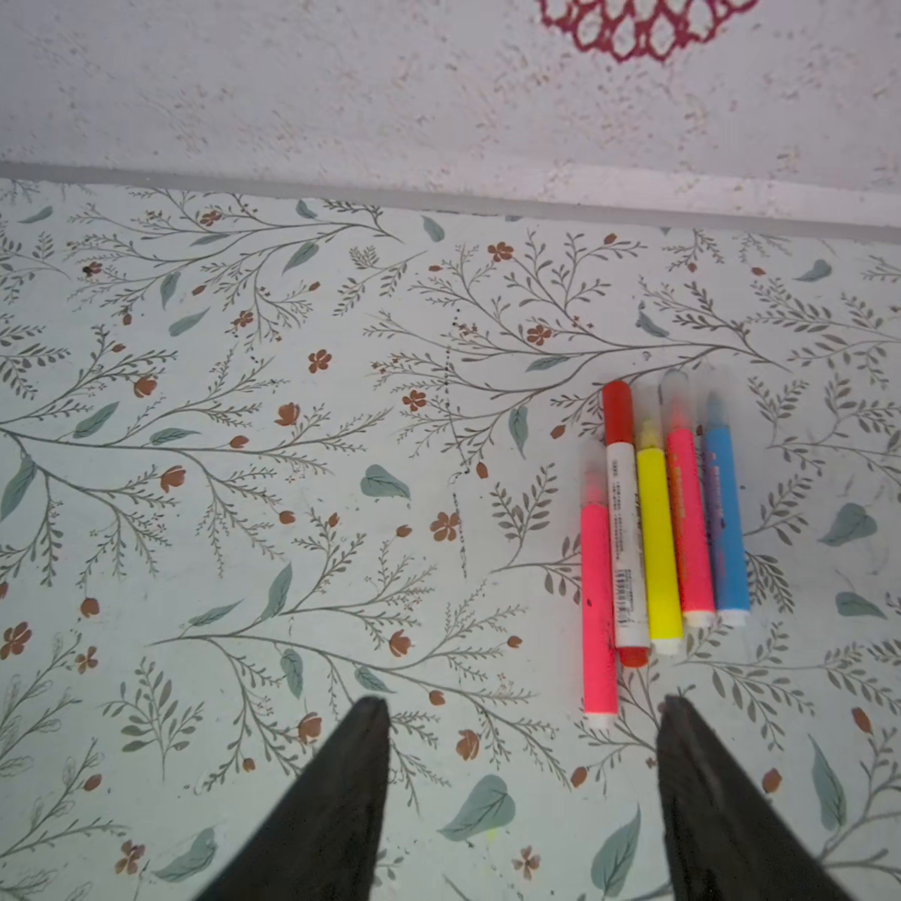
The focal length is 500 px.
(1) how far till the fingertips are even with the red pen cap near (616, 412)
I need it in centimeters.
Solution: Around 20.3 centimeters forward.
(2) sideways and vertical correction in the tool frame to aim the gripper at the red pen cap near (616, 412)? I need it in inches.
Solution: It's 2.2 inches right and 1.2 inches down.
